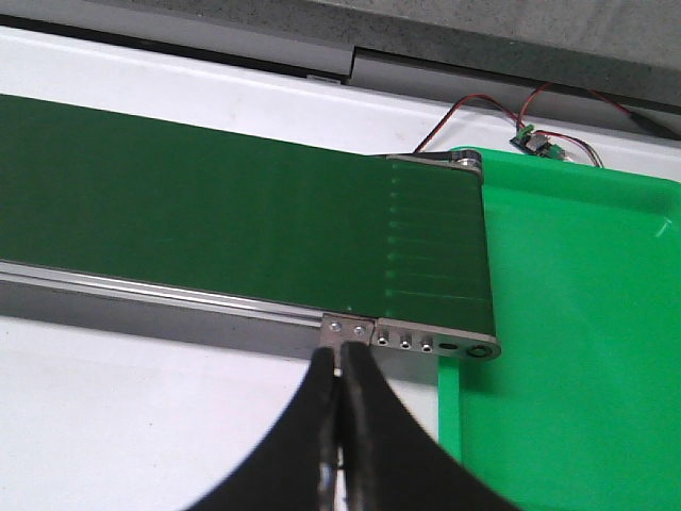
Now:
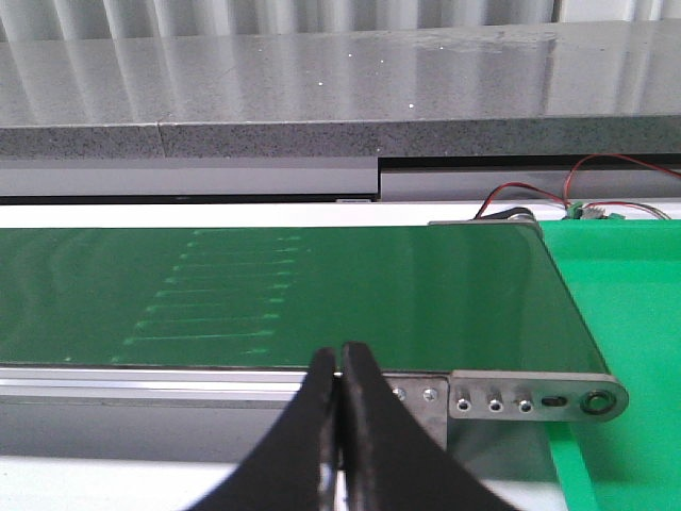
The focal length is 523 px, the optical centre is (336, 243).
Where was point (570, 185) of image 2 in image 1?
[528, 107]
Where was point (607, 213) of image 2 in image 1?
[551, 142]
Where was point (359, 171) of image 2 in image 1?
[333, 51]
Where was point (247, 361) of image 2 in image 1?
[218, 286]
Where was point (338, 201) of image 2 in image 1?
[309, 78]
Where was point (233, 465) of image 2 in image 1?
[199, 345]
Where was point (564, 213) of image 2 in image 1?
[514, 133]
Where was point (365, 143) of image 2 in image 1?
[345, 29]
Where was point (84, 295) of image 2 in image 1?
[69, 192]
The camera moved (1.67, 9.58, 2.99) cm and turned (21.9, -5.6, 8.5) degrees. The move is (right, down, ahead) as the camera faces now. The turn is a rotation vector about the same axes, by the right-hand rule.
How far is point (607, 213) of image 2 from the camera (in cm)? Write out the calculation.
Same point in image 1: (551, 142)
Lens distortion: small
With the camera's turn undone = (551, 142) rotated by (-21.9, 5.6, -8.5) degrees = (608, 308)
Parallax in y = 308 − 213 = 95 px
Pixels from centre = 308 − 243 = 65 px
Depth = (focal length × move down − pixels from centre × move ahead) ÷ parallax = (523 × 9.58 − 65 × 2.99) ÷ 95 = (5010.34 − 194.35) ÷ 95 = 4815.99 ÷ 95 = 50.7 cm
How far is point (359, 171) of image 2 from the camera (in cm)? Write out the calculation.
Same point in image 1: (333, 51)
Lens distortion: small
With the camera's turn undone = (333, 51) rotated by (-21.9, 5.6, -8.5) degrees = (371, 257)
Parallax in y = 257 − 171 = 86 px
Pixels from centre = 257 − 243 = 14 px
Depth = (focal length × move down − pixels from centre × move ahead) ÷ parallax = (523 × 9.58 − 14 × 2.99) ÷ 86 = (5010.34 − 41.86) ÷ 86 = 4968.48 ÷ 86 = 57.8 cm
